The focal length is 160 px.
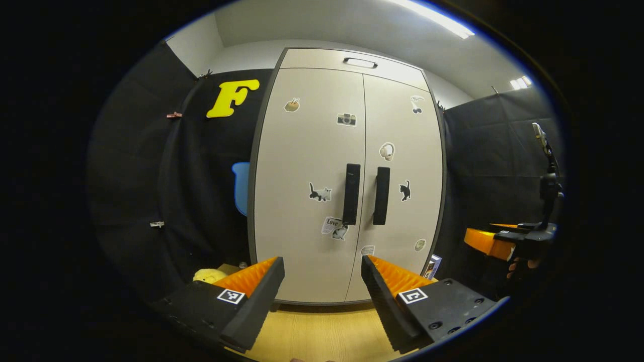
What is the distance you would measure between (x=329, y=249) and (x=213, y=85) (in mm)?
1191

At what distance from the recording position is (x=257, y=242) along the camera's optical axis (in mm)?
363

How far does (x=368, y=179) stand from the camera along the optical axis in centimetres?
37.1

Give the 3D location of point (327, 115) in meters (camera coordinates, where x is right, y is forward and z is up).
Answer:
(0.015, 0.368, 0.193)

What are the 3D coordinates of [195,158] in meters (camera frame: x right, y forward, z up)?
(-0.675, 0.662, 0.155)

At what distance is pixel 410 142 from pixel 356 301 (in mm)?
585

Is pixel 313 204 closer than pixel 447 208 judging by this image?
Yes

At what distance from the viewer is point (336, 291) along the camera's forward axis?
380 millimetres

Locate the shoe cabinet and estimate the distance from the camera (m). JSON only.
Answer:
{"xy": [347, 176], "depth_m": 0.335}

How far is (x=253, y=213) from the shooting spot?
0.360m

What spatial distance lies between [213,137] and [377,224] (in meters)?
0.878

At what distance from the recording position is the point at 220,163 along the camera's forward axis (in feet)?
2.306

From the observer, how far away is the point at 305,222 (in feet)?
1.210

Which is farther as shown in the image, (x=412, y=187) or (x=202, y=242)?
(x=202, y=242)

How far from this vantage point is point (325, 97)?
1.208ft

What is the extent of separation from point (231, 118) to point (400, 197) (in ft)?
2.882

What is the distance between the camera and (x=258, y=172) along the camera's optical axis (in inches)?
14.11
